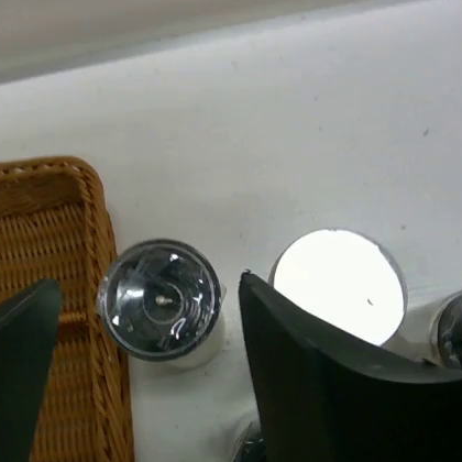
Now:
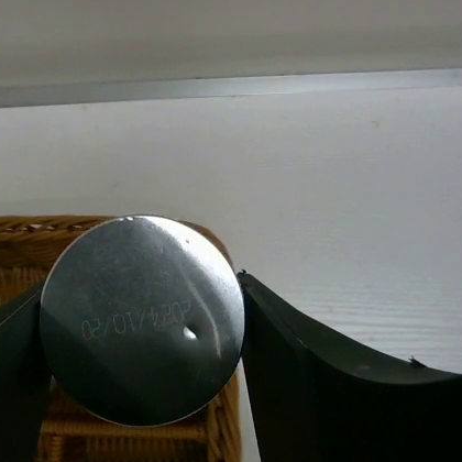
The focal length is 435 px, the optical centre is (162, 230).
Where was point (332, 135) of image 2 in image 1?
[200, 79]
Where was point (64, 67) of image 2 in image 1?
out of view
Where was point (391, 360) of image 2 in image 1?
on the gripper
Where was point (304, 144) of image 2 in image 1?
[176, 90]
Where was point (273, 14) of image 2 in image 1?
out of view
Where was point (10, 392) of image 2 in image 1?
on the gripper
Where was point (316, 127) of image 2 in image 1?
[186, 74]
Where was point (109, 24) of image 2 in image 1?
out of view
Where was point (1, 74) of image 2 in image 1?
out of view
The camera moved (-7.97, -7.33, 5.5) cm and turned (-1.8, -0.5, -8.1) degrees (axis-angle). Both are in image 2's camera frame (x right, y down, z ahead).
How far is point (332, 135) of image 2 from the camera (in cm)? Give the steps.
Same point in image 1: (200, 79)
Lens distortion: small
Without the rotation = (200, 79) rotated by (1.8, 0.5, 8.1) degrees = (226, 71)
Disparity in x = 226 − 332 = -106 px
Pixels from centre = 226 − 162 = 64 px
Depth = (focal length × move right − pixels from centre × move ahead) ÷ disparity = (435 × (-7.97) − 64 × 5.5) ÷ (-106) = (-3466.95 − 352) ÷ (-106) = -3818.95 ÷ (-106) = 36.0 cm
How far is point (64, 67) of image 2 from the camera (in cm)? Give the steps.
Same point in image 1: out of view, so can't triangulate
Depth by eye ≈ 39.3 cm
